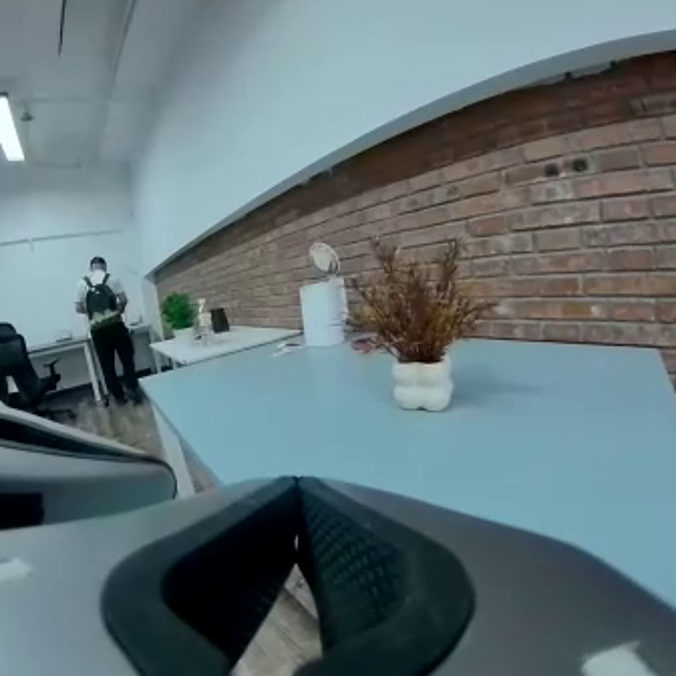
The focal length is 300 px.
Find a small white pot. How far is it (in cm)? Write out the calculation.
Pixel: (421, 387)
Edge pixels: (392, 388), (450, 383)
Size in the image = sqrt((450 - 392)^2 + (388 - 383)^2) = 58 px
Actual size: about 8.9 cm
Depth = focal length * actual size / size in the image = 300 * 8.9 / 58 = 46.0 cm
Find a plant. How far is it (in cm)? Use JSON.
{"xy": [417, 306], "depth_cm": 40.2}
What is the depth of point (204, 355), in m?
1.210
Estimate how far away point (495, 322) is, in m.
0.748
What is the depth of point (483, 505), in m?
0.230
